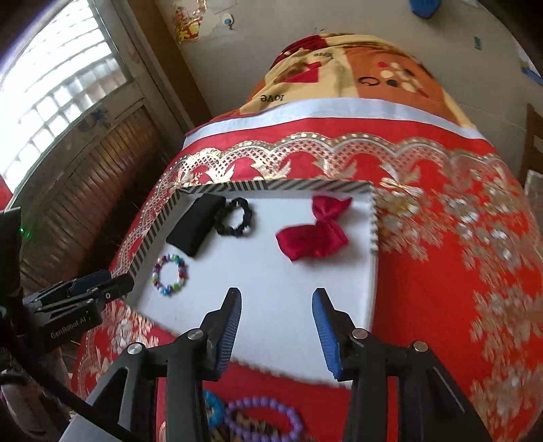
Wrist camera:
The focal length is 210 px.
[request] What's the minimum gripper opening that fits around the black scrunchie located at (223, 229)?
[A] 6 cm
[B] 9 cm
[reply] [A]
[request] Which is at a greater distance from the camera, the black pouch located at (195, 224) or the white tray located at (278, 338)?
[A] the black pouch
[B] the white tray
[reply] [A]
